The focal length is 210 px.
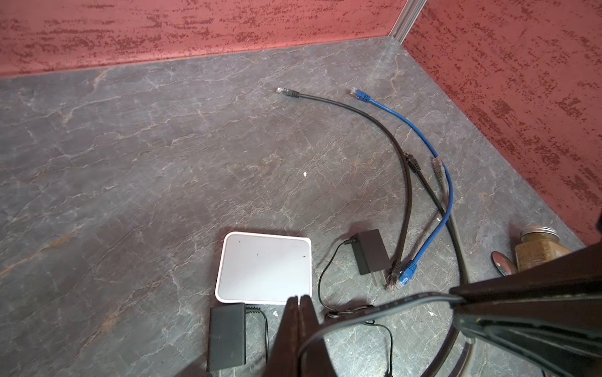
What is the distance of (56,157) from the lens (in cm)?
26.3

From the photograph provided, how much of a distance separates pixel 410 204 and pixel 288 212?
20.4 cm

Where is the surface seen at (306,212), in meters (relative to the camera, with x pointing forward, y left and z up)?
(0.305, -0.011, -0.034)

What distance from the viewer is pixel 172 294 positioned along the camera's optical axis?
0.749 ft

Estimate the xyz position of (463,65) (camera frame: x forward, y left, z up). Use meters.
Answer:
(0.534, -0.416, 0.287)

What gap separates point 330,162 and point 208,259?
22.3 centimetres

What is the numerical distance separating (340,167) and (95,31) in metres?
0.42

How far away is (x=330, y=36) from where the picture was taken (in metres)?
0.53

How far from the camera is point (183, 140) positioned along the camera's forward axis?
0.31 meters

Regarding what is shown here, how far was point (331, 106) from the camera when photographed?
0.41 meters

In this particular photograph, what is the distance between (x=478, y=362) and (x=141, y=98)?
58.0 cm

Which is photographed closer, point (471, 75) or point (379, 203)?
point (379, 203)

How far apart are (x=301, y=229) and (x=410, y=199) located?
7.77 inches

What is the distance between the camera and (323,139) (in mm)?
374

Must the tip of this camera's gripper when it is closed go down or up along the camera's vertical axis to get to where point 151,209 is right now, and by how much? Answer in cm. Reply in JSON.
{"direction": "up", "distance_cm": 2.6}

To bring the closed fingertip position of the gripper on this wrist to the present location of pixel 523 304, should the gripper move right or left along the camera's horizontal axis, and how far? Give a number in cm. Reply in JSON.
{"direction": "right", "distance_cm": 10.7}

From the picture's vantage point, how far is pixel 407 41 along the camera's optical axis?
63.1 cm

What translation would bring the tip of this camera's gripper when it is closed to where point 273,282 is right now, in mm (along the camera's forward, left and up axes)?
(140, 27, -48)

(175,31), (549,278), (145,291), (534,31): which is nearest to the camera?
(549,278)

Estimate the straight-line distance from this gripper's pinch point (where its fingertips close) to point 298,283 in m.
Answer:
0.15

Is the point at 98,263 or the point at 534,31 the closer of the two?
the point at 98,263

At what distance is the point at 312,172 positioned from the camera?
13.28 inches

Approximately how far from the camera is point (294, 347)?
6.6 centimetres

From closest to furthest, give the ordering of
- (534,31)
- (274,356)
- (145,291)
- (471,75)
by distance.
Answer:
(274,356) < (145,291) < (534,31) < (471,75)

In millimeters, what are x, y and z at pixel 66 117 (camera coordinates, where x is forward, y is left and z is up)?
(288, 315, 88)

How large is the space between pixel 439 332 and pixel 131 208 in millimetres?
413

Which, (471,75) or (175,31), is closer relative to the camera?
(175,31)
